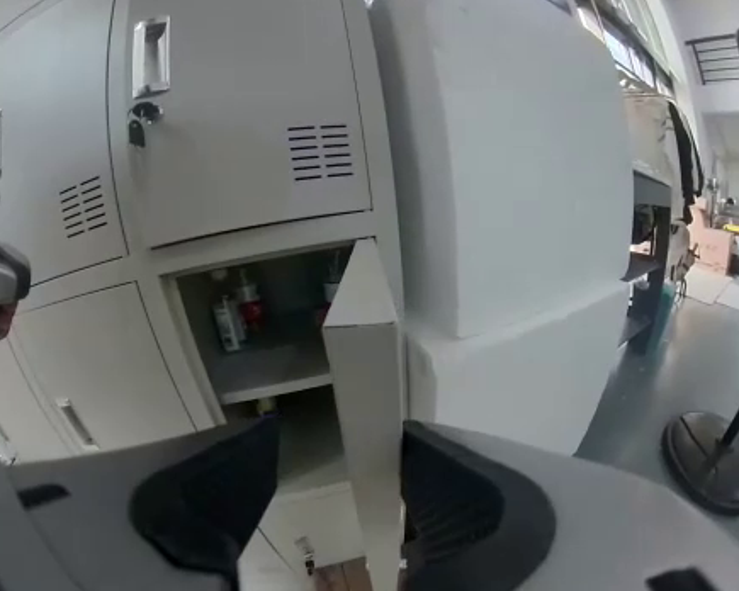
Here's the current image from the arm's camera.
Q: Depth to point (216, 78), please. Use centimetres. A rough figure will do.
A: 20
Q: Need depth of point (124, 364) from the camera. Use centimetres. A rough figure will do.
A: 25
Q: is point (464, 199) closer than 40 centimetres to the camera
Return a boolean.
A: true
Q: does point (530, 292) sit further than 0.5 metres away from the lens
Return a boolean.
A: false
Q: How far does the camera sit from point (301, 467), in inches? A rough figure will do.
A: 18
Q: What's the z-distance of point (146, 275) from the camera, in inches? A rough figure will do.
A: 9
